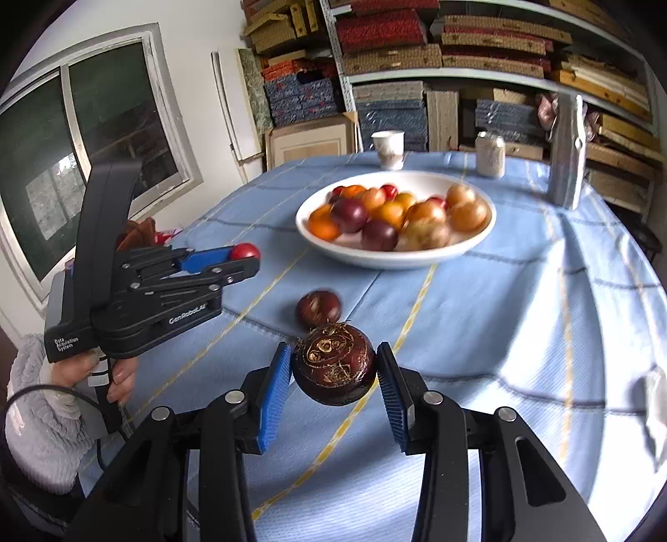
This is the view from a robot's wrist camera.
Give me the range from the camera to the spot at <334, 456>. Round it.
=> It's 5 inches away.
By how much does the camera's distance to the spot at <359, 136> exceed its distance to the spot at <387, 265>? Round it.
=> by 41 inches
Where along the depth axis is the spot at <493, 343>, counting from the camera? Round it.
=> The depth is 7 inches.
